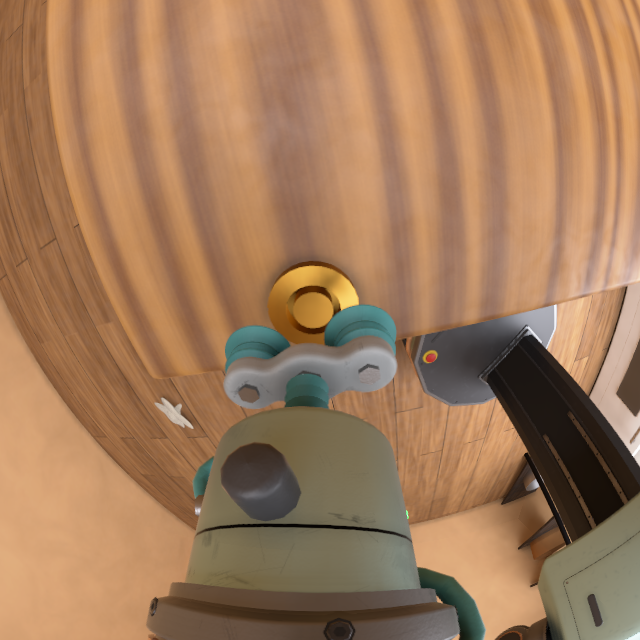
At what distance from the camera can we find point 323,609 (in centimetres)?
2.6

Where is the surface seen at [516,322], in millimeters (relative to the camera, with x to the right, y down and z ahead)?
(625, 8, 791)

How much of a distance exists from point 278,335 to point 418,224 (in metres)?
0.115

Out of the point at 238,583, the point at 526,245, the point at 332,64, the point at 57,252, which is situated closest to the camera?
the point at 238,583

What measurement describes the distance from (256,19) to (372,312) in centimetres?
18.6

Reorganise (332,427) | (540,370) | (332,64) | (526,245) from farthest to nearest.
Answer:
(540,370) → (526,245) → (332,64) → (332,427)

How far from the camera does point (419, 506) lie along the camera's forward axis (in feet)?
6.302

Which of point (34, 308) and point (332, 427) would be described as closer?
point (332, 427)

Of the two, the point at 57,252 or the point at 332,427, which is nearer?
the point at 332,427

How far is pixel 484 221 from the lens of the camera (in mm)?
171

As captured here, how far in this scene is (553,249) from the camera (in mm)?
178

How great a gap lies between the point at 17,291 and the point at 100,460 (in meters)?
1.269

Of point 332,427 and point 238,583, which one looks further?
point 332,427

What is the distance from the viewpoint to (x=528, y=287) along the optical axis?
19.5 cm

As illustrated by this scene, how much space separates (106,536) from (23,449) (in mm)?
864

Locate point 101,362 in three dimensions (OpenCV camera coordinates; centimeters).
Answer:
(-108.7, 21.1, 117.1)

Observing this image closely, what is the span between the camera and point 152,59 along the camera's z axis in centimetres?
11.2

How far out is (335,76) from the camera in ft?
0.420

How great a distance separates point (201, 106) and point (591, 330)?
186.0 centimetres

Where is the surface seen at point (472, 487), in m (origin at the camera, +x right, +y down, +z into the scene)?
(1.198, 1.316, 1.832)

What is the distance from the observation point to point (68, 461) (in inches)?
48.16

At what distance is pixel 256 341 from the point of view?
0.123 m

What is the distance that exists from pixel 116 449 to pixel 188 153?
217.2 centimetres
